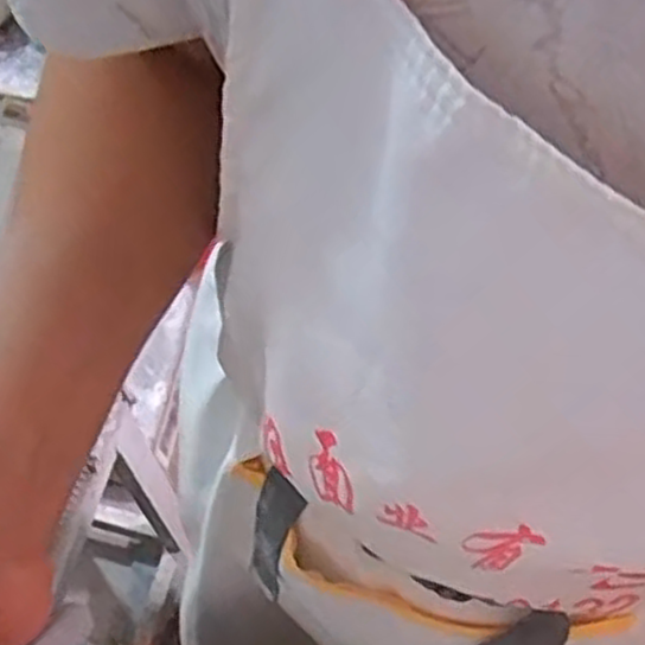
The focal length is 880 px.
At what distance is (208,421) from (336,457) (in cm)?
24.3

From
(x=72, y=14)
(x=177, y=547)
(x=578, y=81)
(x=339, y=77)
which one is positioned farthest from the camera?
(x=177, y=547)

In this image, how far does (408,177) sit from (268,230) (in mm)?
103

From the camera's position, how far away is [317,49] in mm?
242

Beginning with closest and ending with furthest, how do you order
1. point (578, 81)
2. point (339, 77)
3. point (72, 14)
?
point (578, 81) < point (339, 77) < point (72, 14)

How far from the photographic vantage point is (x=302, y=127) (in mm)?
263

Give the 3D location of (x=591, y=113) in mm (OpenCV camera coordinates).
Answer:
(57, -43, 204)

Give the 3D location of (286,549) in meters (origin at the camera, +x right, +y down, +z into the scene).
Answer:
(-0.021, 0.130, 0.489)

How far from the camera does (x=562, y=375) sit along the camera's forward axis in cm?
22.6

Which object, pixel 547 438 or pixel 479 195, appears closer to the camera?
pixel 479 195

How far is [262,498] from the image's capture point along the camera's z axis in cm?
50.3

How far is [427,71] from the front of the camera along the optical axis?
20.5 cm

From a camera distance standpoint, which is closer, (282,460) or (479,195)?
(479,195)

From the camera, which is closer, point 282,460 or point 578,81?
point 578,81

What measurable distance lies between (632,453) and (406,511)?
9.7cm

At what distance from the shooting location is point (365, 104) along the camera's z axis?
9.05 inches

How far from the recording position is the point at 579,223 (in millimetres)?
194

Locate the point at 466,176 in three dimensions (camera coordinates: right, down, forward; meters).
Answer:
(0.032, -0.031, 0.207)

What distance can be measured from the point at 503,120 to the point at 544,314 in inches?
1.89

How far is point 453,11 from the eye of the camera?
0.212 metres

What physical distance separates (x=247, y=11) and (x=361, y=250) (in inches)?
2.80

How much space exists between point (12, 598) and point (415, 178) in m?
0.235

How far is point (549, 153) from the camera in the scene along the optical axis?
0.190 metres
